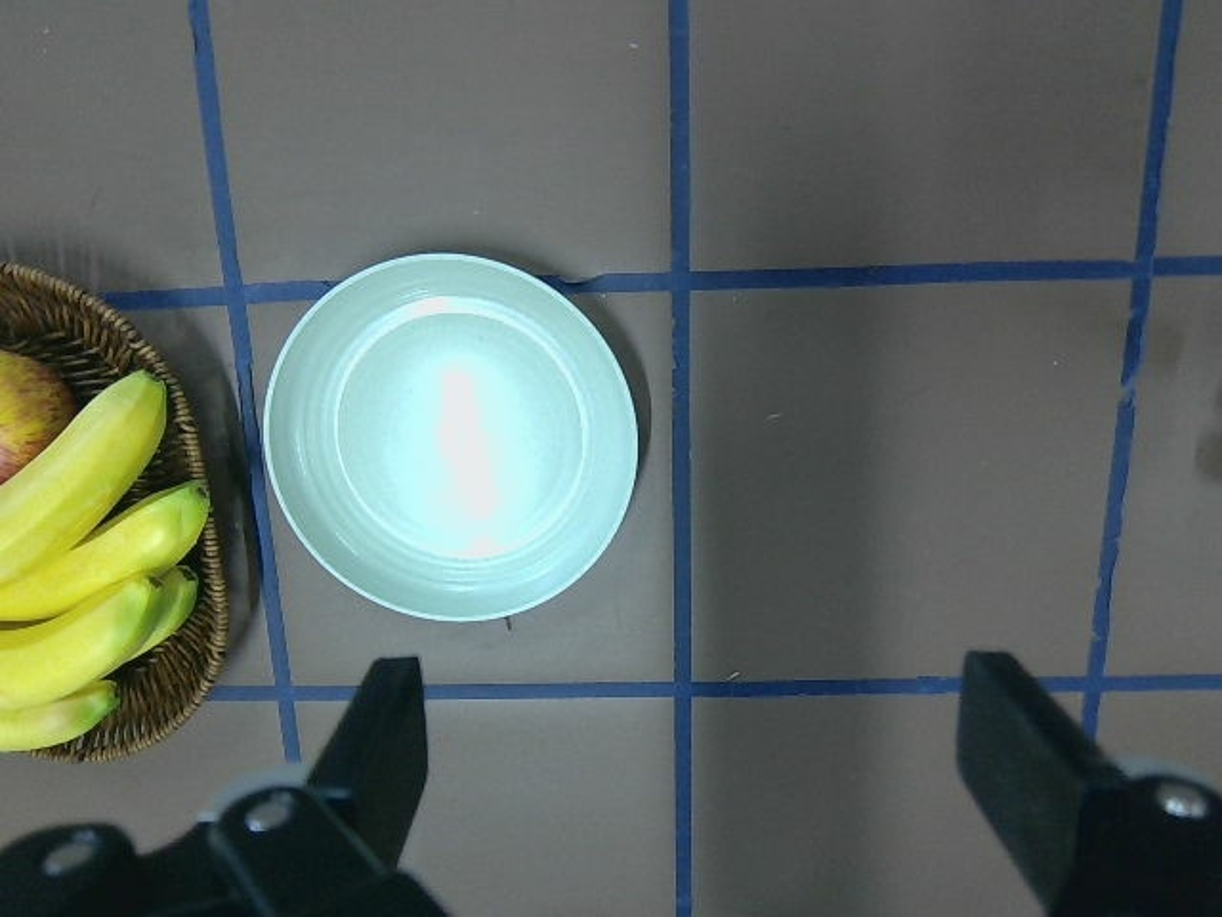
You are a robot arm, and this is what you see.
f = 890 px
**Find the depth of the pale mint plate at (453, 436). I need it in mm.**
484 millimeters.

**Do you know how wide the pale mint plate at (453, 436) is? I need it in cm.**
20 centimeters.

